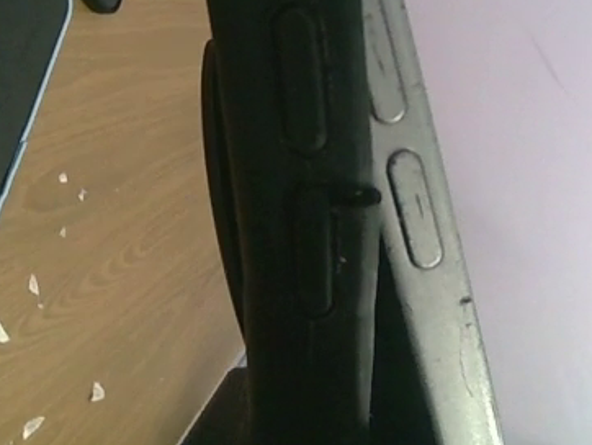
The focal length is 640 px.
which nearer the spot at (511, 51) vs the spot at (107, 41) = spot at (107, 41)
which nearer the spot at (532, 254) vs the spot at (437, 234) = spot at (437, 234)
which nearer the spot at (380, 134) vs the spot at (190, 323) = spot at (380, 134)
